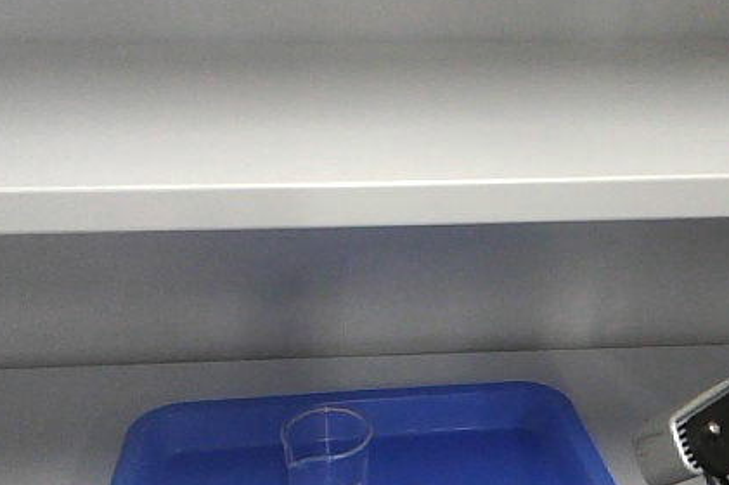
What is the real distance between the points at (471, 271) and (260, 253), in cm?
18.8
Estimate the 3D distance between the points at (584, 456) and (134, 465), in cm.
31.2
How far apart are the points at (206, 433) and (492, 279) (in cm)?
29.0
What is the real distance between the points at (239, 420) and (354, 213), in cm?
33.4
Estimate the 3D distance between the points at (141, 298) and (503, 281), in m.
0.323
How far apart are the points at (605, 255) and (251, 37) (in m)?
0.354
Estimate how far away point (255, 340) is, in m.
0.780
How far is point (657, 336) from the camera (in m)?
0.807
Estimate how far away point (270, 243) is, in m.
0.741
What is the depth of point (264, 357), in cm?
78.2
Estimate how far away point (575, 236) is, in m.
0.758
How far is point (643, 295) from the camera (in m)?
0.787
